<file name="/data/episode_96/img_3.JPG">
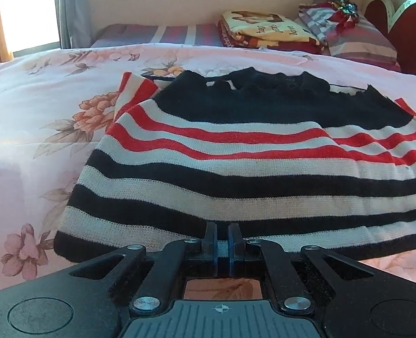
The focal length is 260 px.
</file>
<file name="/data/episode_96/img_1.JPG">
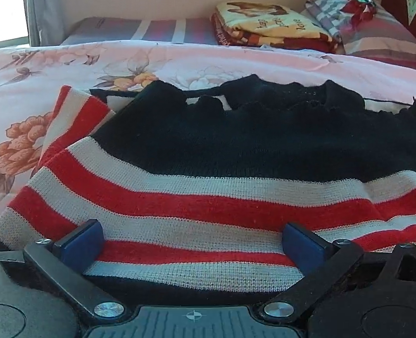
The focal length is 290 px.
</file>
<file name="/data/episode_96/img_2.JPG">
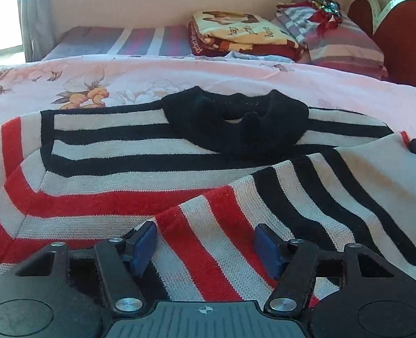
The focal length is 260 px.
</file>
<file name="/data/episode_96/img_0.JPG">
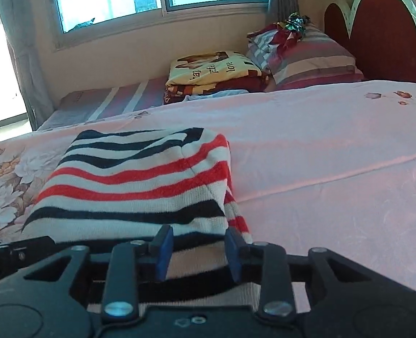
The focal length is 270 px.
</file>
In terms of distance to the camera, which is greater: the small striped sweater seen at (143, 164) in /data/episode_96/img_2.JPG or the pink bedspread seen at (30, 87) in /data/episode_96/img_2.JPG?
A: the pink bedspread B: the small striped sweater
A
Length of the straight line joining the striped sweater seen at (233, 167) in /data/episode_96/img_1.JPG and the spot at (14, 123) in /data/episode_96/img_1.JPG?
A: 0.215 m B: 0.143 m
A
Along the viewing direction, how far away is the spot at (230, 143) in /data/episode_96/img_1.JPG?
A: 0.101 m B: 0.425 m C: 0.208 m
C
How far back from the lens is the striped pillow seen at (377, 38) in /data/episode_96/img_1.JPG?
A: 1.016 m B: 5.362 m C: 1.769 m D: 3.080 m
A
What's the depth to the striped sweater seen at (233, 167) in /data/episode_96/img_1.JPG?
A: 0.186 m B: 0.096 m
A
